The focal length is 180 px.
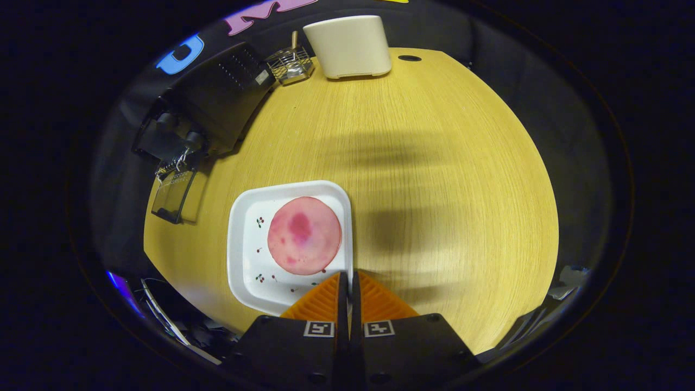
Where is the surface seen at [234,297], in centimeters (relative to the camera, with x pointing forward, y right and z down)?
(17.6, -16.8, 15.5)

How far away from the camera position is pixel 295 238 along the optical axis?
175mm

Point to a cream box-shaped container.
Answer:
(350, 46)

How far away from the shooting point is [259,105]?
0.301 metres

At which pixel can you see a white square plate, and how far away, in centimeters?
(255,255), 18.5 centimeters

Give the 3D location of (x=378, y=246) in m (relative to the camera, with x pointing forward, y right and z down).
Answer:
(0.163, 0.025, 0.048)

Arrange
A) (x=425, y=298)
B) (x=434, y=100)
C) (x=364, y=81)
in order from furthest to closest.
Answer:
(x=364, y=81) > (x=434, y=100) > (x=425, y=298)

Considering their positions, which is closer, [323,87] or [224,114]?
[224,114]

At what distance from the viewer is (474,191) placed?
0.158 metres

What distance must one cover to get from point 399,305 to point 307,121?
27.7 cm

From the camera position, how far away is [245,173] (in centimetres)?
23.4

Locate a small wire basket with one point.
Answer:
(290, 64)

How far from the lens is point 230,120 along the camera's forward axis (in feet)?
0.695

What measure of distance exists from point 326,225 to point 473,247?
15.0 cm

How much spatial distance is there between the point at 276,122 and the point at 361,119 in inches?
5.94

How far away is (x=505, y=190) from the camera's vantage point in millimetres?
148

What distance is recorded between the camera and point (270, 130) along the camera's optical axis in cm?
25.3

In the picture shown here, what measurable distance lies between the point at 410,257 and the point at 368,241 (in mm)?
44

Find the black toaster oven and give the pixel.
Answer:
(217, 98)

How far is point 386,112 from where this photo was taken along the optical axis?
0.213 meters

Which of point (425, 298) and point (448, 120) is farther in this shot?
point (448, 120)

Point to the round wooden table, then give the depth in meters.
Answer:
(434,163), 0.177 meters
